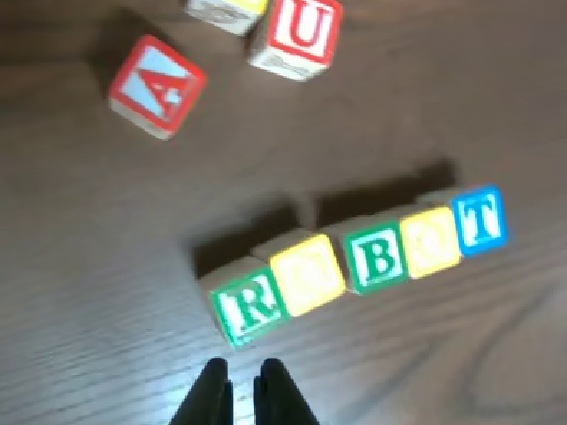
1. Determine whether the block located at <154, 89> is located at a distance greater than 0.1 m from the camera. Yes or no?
Yes
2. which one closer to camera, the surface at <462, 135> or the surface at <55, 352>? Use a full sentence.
Of the surface at <462, 135> and the surface at <55, 352>, the lower depth value goes to the surface at <55, 352>.
